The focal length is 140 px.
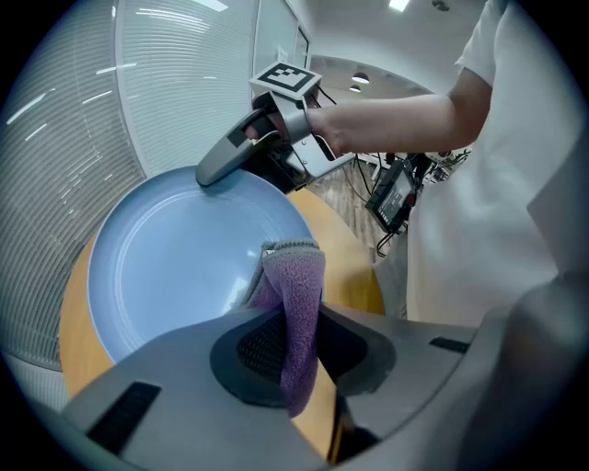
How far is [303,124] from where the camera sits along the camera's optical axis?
0.402 feet

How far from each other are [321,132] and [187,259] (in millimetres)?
222

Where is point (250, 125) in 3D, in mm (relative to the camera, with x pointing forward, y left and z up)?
(128, 52, 121)

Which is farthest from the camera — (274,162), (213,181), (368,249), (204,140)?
(368,249)

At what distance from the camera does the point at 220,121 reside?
762 millimetres

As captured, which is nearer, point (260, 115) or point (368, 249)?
point (260, 115)

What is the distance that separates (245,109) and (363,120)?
1347 millimetres

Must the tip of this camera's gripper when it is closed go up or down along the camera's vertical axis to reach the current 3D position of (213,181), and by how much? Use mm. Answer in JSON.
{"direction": "up", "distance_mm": 115}

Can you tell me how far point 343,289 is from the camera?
25.6cm

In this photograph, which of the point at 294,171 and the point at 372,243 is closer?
the point at 294,171

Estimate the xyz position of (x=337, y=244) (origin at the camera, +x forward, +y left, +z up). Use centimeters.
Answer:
(32.6, -9.7, -2.6)

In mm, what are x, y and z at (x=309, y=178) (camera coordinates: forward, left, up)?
(158, -15, 66)

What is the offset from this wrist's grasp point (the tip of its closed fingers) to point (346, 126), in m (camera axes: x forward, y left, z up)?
(0.032, -0.053, 0.187)

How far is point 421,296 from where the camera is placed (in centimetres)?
13.8

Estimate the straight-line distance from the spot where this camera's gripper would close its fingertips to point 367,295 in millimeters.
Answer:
209

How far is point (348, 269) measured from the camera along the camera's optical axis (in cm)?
28.6

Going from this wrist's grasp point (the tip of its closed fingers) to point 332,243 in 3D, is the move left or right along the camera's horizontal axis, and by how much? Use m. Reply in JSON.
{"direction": "right", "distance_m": 0.077}

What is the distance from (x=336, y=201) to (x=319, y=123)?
5.554ft

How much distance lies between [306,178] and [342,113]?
95 mm

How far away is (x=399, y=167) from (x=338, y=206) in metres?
1.522

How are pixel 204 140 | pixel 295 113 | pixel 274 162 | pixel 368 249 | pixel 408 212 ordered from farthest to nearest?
pixel 368 249
pixel 204 140
pixel 408 212
pixel 274 162
pixel 295 113

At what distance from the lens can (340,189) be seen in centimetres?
197.0

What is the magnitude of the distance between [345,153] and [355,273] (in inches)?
9.25

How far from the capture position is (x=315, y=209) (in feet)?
1.280

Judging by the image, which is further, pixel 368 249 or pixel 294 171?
pixel 368 249

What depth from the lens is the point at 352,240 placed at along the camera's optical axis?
1.118 feet

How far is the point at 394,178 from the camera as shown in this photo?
0.213m
